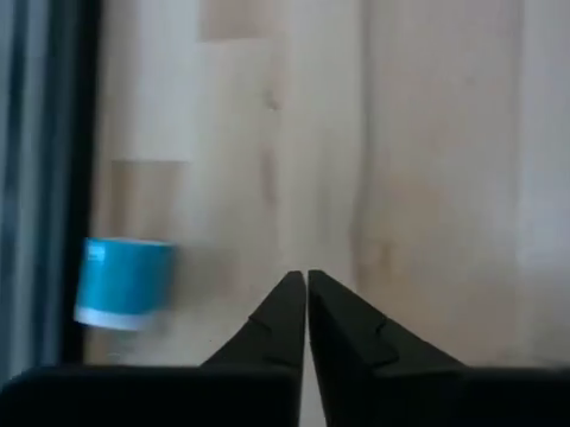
Input: Which object lies further away from the lens, the spot at (x=329, y=383) or the spot at (x=235, y=27)?
Output: the spot at (x=235, y=27)
Input: The spot at (x=147, y=110) is less than 27 cm from camera, true? True or false?
Output: true
Input: Depth order question: does the spot at (x=456, y=44) come after the spot at (x=201, y=72) going away from the camera? True or false?
Output: false
Input: Would you say the spot at (x=35, y=139) lies more than 40 cm from where the camera is? True or false?
Output: false
Input: How far does the spot at (x=201, y=72) sit from the spot at (x=147, y=110)?
Output: 3.1 cm
Input: Where along the depth axis is the spot at (x=168, y=70), counting from the camera?
Output: 17.1 cm
Input: Measure how far the spot at (x=235, y=27) and the spot at (x=456, y=44) are from each other.
Output: 8.8 cm
